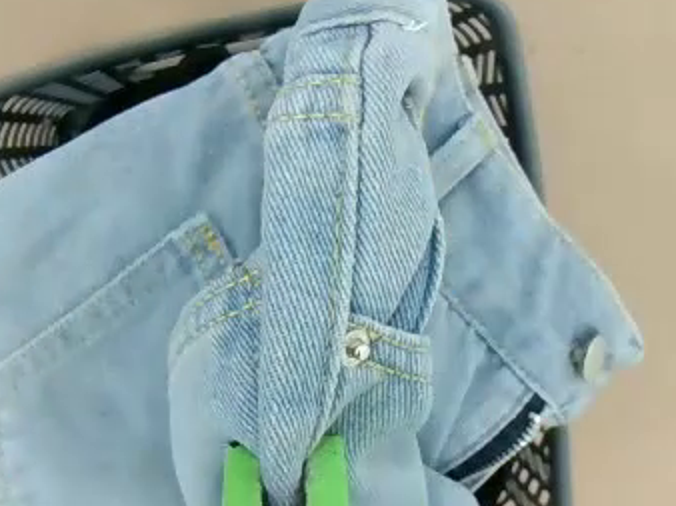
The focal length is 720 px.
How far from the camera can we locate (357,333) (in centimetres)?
13.6

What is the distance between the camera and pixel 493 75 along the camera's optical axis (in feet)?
0.97

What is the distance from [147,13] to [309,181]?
0.928 ft

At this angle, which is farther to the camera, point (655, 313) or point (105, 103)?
point (655, 313)

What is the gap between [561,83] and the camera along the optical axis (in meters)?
0.42

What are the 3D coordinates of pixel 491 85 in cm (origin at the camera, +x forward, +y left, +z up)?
(29.9, -6.5, 7.2)

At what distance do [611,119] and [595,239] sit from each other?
76 mm

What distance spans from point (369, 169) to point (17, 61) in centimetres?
30.6

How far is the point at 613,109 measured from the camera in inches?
16.71

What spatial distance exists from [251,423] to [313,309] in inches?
1.00

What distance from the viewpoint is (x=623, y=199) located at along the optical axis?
437 mm

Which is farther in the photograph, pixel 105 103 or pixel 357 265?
pixel 105 103

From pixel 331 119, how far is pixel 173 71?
19.7 centimetres

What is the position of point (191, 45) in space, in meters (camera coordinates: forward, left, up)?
(0.268, 0.056, 0.080)

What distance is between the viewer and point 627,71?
1.382ft

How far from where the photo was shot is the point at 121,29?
371 mm

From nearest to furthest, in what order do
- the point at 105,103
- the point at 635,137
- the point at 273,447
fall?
1. the point at 273,447
2. the point at 105,103
3. the point at 635,137

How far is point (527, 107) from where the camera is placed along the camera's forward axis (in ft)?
0.94

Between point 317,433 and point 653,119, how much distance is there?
381 mm

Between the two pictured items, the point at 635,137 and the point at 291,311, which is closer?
the point at 291,311

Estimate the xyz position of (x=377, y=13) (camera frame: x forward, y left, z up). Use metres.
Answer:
(0.139, -0.008, 0.048)

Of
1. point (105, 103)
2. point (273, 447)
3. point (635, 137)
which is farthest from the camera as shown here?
point (635, 137)

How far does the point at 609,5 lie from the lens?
0.41 metres
